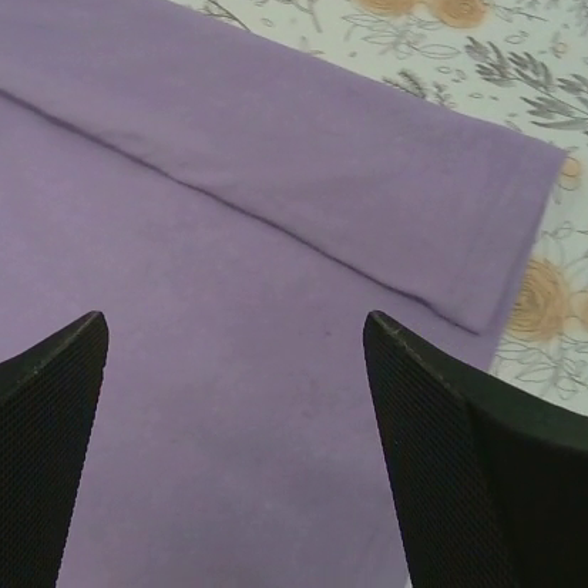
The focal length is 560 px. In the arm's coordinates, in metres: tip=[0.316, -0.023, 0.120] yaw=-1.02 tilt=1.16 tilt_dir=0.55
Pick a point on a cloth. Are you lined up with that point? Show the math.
Cloth: at (22, 153)
Where the gripper would land if it went straight down: (242, 364)
Error right in the picture: about -0.113 m
Error up in the picture: about 0.107 m
Picture right, in the arm's axes = (cos(yaw), sin(yaw)) = (cos(-1.02), sin(-1.02)) = (0.523, -0.852)
Picture up, in the arm's axes = (-sin(yaw), cos(yaw)) = (0.852, 0.523)
Move = error right * picture right + error up * picture up = -0.113 * (0.523, -0.852) + 0.107 * (0.852, 0.523) = (0.032, 0.152) m
New position = tip + move = (0.316, -0.023) + (0.032, 0.152) = (0.348, 0.129) m
Length of the move = sqrt(0.032^2 + 0.152^2) = 0.155 m
Lined up (within 0.02 m)? 0.155 >= 0.02, so no
